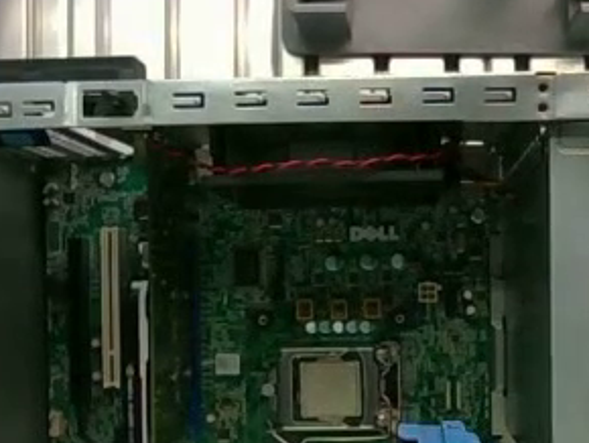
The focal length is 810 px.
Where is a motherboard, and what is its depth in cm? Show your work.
Location: (248, 340)
Edges: (52, 378), (492, 372)
Apparent size = √((492 − 52)² + (378 − 372)²) = 440 px
Actual size ≈ 24.1 cm
Distance = focal length × actual size ÷ apparent size = 810 × 24.1 ÷ 440 = 44.4 cm
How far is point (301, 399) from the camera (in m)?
0.434
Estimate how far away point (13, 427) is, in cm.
39.8
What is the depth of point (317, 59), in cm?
45.1
